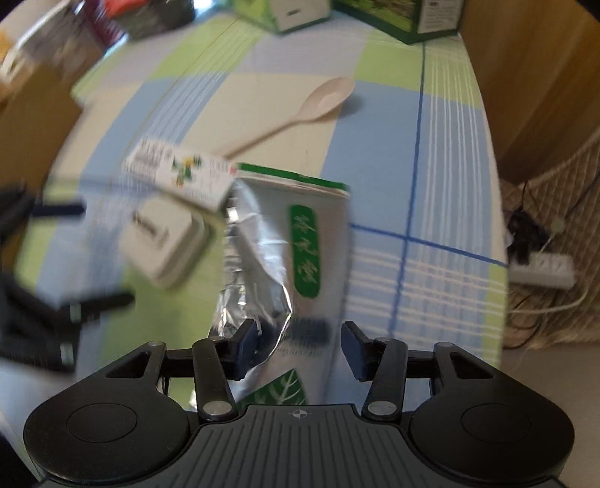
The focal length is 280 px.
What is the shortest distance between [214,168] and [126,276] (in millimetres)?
120

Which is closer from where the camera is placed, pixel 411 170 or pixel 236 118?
pixel 411 170

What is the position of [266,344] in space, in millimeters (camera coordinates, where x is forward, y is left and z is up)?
(111, 13, -34)

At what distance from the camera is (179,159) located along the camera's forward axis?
0.677 ft

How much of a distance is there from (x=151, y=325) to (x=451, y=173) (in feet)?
0.901

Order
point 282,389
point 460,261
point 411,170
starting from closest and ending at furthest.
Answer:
point 282,389 → point 460,261 → point 411,170

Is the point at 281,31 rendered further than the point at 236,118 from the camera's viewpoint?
Yes

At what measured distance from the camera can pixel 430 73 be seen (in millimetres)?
245

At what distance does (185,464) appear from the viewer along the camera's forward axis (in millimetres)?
39

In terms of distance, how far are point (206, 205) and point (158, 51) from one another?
371mm

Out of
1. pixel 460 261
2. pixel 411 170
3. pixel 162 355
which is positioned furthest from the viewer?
pixel 411 170

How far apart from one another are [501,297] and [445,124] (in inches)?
6.55

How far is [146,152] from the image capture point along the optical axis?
0.705ft

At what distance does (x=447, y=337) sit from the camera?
172mm

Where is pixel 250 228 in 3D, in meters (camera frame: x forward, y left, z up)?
(0.117, 0.020, 0.013)

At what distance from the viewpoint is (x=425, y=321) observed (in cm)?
17.8

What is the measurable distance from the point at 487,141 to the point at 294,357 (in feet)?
0.865

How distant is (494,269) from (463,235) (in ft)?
0.123

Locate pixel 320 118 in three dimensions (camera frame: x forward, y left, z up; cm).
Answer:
(23.4, -2.0, 12.9)

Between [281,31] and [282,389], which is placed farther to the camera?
[281,31]

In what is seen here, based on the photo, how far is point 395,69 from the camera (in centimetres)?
25.0

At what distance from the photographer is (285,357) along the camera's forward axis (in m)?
0.107

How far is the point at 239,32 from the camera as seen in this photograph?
1.005ft
